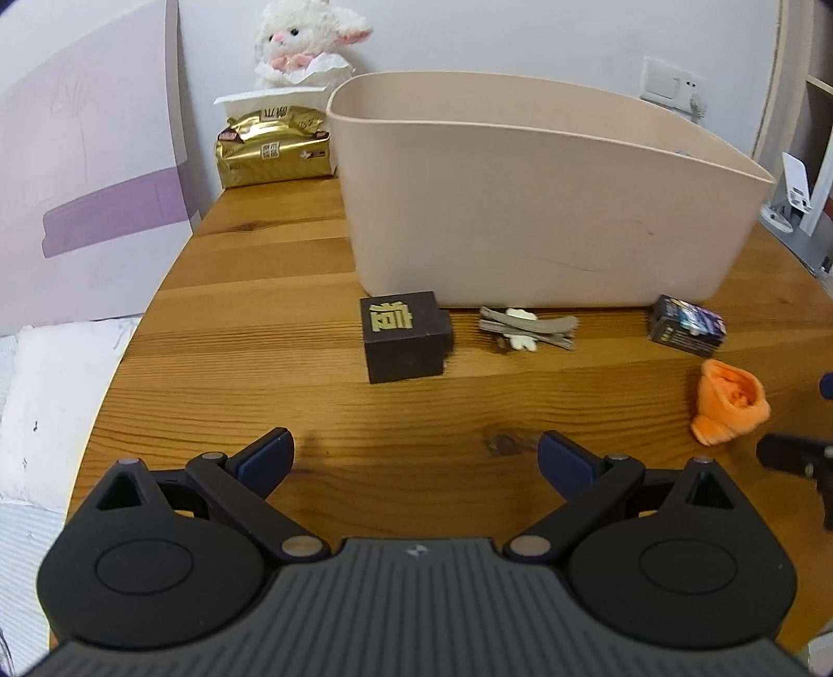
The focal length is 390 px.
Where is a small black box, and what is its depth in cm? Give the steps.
Position in the image: (409, 337)
Opposite edges: (363, 341), (452, 331)
Apparent span = sqrt((452 - 363)^2 + (341 - 331)^2) = 90 px
Real span: about 4.2 cm
Depth = focal length * real span / apparent span = 390 * 4.2 / 90 = 18.2 cm
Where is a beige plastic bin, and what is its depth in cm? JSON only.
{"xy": [484, 189], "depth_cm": 16.5}
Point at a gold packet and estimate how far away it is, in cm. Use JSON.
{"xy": [279, 142], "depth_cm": 36.2}
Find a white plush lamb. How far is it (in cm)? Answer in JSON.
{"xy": [299, 34], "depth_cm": 36.0}
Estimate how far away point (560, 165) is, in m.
0.152
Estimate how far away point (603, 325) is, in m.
0.231
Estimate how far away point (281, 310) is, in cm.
24.2
